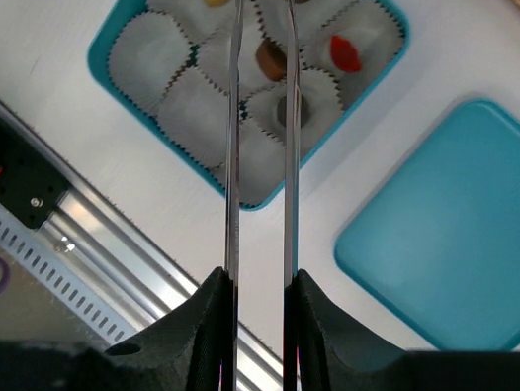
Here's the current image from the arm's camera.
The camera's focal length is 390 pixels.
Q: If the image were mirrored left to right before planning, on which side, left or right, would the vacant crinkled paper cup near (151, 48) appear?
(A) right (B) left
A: A
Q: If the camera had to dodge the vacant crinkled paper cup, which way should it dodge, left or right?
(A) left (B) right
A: B
